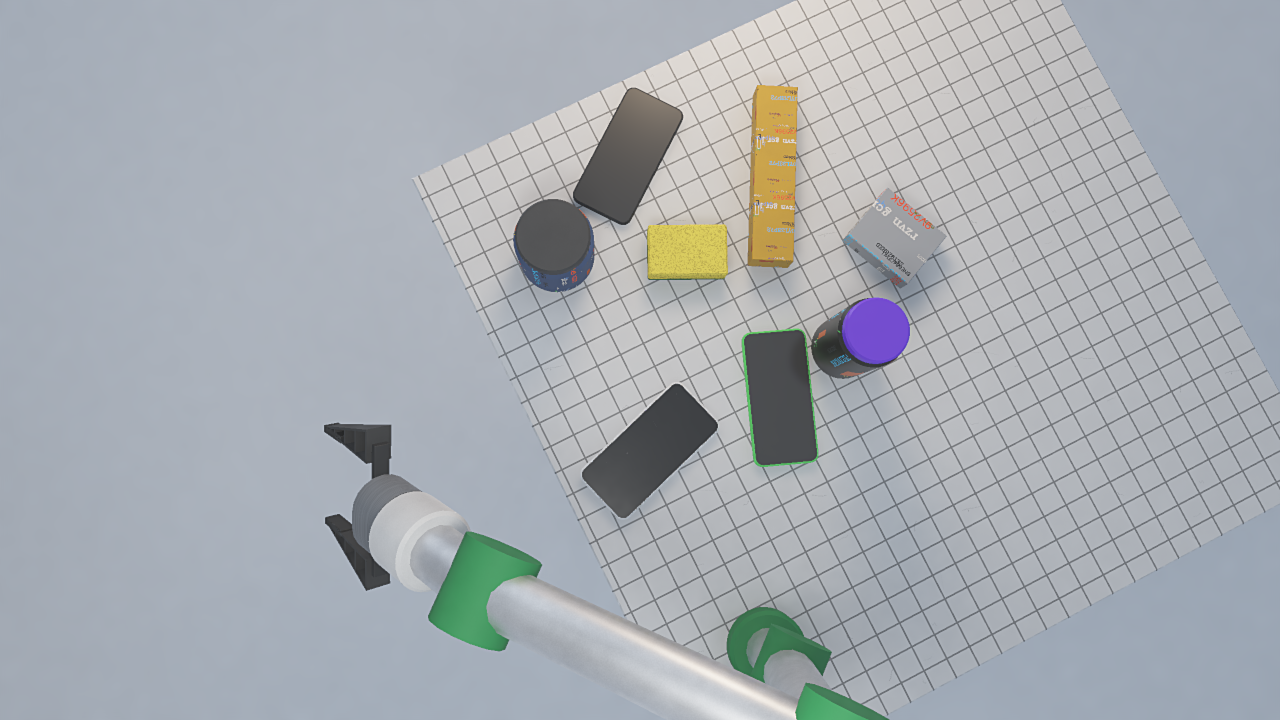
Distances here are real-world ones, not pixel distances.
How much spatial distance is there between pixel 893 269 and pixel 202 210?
147.4cm

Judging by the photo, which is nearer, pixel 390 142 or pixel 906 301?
pixel 906 301

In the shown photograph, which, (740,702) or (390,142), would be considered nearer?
(740,702)

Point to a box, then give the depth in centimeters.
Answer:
(772, 176), 107.8 centimeters

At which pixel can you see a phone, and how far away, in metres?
(649, 450), 1.067 metres

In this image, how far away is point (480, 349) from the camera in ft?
6.410

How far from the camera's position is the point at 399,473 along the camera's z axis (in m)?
1.921

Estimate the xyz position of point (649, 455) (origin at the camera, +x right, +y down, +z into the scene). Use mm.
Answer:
(10, 105, 1067)

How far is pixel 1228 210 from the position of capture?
2046 mm

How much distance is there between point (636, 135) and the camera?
110.6cm

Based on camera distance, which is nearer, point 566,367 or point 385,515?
point 385,515

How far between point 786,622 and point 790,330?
0.316m

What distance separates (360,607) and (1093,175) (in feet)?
4.867

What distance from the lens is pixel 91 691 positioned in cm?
185.4

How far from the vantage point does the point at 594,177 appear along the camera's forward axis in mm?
1099

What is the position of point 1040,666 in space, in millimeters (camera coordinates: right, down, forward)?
(792, 606, 1927)

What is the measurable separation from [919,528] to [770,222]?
0.376m

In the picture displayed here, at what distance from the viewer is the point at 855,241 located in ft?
3.551

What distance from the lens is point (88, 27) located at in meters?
1.996
